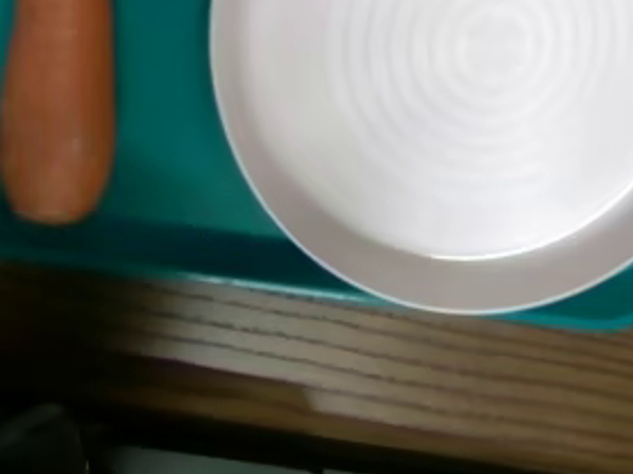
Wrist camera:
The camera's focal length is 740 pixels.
Point (180, 386) appears at a camera distance of 28.8cm.
The real-world distance between point (232, 255) and point (41, 207) is approximately 6.2cm.
The photo places point (232, 255) at a depth of 25.8cm.
